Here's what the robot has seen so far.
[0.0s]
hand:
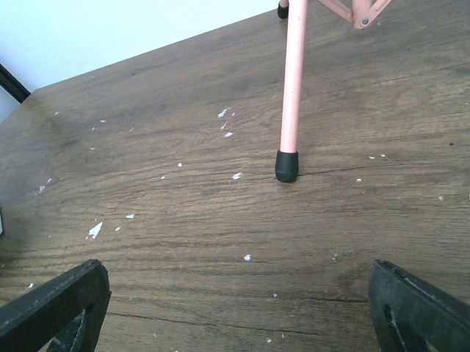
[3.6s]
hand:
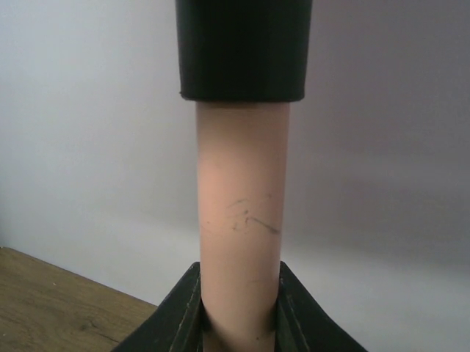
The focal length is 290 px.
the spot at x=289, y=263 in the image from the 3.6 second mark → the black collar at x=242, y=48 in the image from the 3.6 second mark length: 38.5 cm
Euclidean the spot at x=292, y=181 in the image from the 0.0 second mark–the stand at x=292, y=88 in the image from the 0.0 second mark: 7.4 cm
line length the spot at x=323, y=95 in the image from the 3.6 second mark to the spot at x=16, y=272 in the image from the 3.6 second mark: 70.6 cm
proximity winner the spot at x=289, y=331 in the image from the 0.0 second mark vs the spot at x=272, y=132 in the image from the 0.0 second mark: the spot at x=289, y=331 in the image from the 0.0 second mark
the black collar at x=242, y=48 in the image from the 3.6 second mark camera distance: 5.6 cm
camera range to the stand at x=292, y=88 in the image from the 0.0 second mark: 21.5 cm
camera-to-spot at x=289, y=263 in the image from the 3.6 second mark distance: 40.2 cm
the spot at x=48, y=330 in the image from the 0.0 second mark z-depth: 6.7 cm
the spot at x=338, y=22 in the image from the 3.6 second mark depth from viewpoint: 30.6 cm
